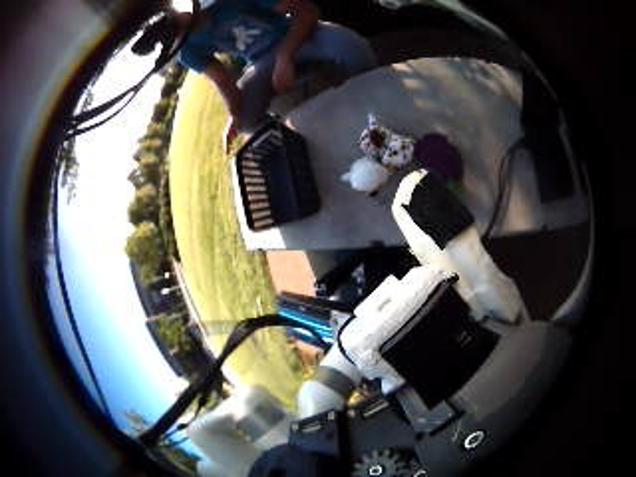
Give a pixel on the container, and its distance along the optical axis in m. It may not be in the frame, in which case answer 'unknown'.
x=275, y=179, 0.63m
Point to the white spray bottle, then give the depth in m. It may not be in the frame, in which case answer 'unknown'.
unknown
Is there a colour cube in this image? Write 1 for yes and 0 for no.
0
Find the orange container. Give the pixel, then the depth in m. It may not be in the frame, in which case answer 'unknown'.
unknown
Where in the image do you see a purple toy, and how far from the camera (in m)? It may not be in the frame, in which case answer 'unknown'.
x=440, y=156, 0.25m
